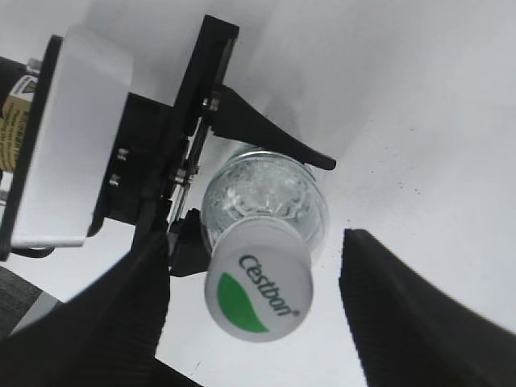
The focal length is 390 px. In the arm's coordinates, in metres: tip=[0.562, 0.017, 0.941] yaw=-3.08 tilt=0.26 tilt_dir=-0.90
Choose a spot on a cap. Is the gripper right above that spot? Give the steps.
Cap: at (259, 290)
Spot straight below the gripper: (255, 261)
Error right in the picture ≈ 0.002 m
Error up in the picture ≈ -0.007 m
Picture right, in the arm's axes = (cos(yaw), sin(yaw)) = (cos(-3.08), sin(-3.08)) = (-0.998, -0.062)
Picture up, in the arm's axes = (-sin(yaw), cos(yaw)) = (0.062, -0.998)
Move = error right · picture right + error up · picture up = 0.002 · (-0.998, -0.062) + (-0.007) · (0.062, -0.998) = (-0.002, 0.007) m
New position = tip + move = (0.562, 0.017) + (-0.002, 0.007) = (0.560, 0.024) m
Distance to move = √((-0.002)² + 0.007²) = 0.007 m
Lined up (within 0.02 m)? 0.007 < 0.02, so yes
